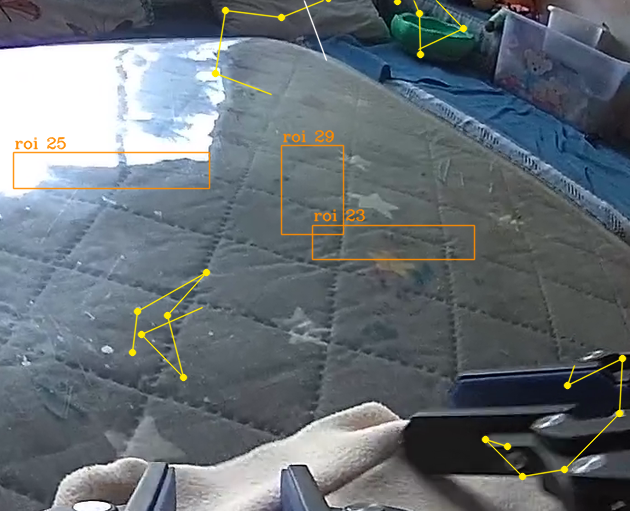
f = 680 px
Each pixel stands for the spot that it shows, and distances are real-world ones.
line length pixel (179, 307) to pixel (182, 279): 2 cm
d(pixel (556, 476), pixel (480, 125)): 158 cm
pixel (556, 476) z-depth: 14 cm
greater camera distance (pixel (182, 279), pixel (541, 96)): Pixel (541, 96)
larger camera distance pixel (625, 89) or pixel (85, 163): Pixel (625, 89)
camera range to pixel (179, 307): 25 cm
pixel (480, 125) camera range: 163 cm
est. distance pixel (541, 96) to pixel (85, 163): 183 cm
